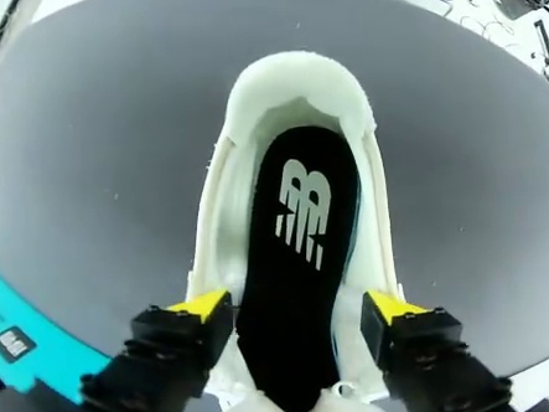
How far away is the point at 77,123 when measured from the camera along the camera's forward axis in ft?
0.636

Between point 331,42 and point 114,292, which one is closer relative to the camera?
point 331,42

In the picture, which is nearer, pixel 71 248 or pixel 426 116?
pixel 426 116

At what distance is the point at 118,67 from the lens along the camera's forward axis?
187 mm

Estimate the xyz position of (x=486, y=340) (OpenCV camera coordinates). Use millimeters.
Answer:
(233, 154, 190)

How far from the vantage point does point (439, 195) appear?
18.1 centimetres

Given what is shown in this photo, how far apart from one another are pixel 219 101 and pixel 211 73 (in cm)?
2.6

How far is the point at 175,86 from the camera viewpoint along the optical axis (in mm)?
185

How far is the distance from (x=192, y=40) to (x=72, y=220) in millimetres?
203

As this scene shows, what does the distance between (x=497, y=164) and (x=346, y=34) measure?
18.1 cm

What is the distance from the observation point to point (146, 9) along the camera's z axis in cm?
18.0

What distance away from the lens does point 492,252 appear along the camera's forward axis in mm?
182

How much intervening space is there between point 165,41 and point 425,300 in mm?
322

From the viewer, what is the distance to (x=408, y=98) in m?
0.175

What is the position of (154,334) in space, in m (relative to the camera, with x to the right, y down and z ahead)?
(-0.039, 0.041, 0.070)

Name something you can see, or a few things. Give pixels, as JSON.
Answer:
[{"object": "black insole", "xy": [295, 236]}]

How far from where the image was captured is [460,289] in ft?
0.612
